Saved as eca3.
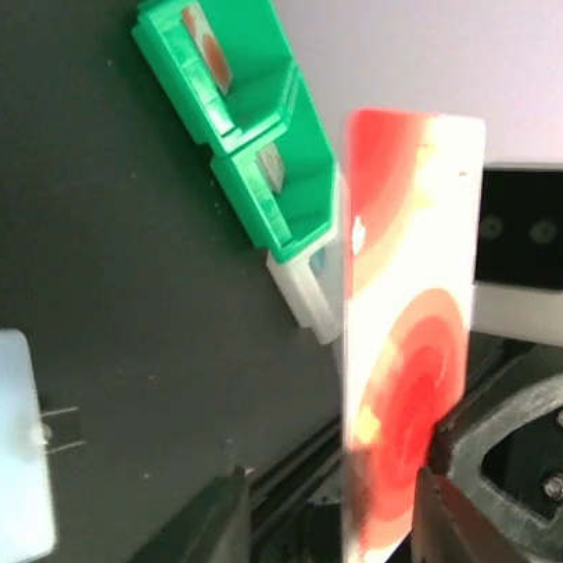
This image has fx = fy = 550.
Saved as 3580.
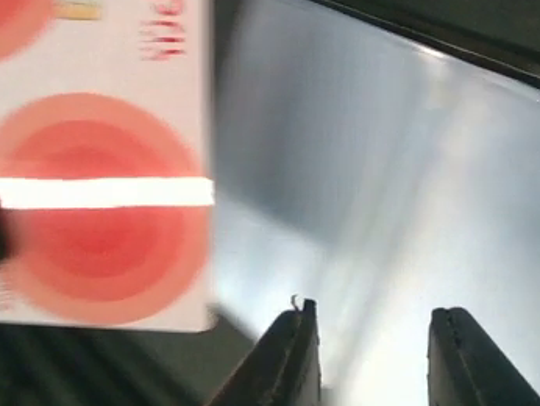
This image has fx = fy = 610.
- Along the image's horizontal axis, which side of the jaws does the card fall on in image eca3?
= right
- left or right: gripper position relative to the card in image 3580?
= right
